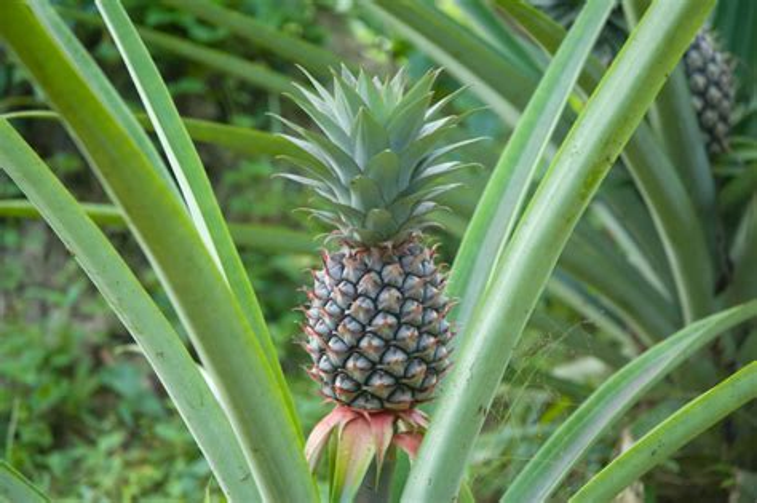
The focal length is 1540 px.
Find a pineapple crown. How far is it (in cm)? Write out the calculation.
Pixel: (374, 154)
Edges: (360, 71), (393, 243)
Size in pixels = √((393 − 360)² + (243 − 71)²) = 175 px
Real size ≈ 13.9 cm
Depth = focal length × real size / size in pixels = 1540 × 13.9 / 175 = 122.3 cm
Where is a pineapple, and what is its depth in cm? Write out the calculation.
Pixel: (376, 257)
Edges: (360, 478), (376, 79)
Size in pixels = √((376 − 360)² + (478 − 79)²) = 399 px
Real size ≈ 31.6 cm
Depth = focal length × real size / size in pixels = 1540 × 31.6 / 399 = 122.0 cm
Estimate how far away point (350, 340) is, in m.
1.21
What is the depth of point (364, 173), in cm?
120.4
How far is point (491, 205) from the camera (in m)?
1.29
